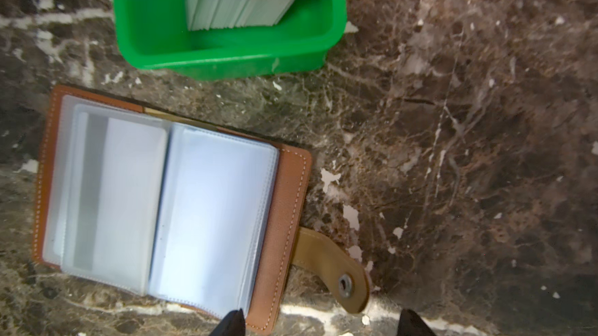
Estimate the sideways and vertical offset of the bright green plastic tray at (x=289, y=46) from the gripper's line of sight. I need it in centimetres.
Left 1.1 cm and up 9.5 cm

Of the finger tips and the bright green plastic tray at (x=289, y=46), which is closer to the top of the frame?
The bright green plastic tray at (x=289, y=46)

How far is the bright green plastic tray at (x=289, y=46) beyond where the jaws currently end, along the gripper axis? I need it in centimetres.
4.4 cm

